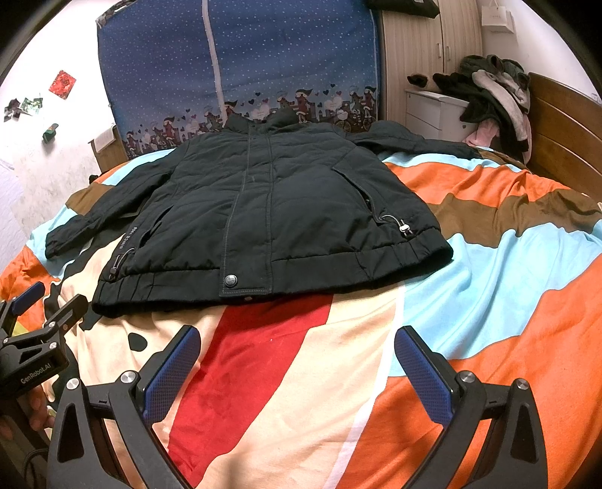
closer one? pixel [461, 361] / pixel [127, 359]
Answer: Pixel [461, 361] is closer.
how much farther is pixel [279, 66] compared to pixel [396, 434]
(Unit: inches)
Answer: The gap is 28 inches.
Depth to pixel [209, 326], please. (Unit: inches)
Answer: Pixel [209, 326] sits about 9 inches away.
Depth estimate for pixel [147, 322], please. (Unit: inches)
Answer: It's roughly 9 inches from the lens.
